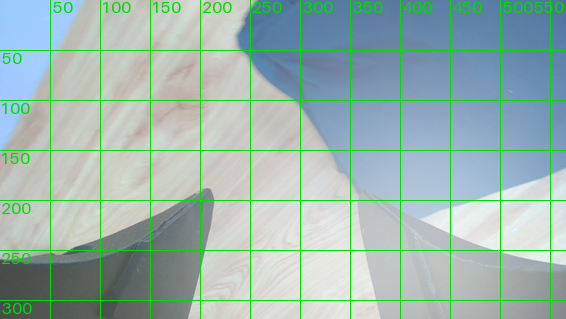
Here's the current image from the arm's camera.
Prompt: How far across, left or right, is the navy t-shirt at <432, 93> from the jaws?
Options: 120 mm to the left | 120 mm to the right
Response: 120 mm to the right

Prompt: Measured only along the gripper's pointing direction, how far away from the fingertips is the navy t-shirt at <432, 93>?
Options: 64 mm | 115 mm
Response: 115 mm

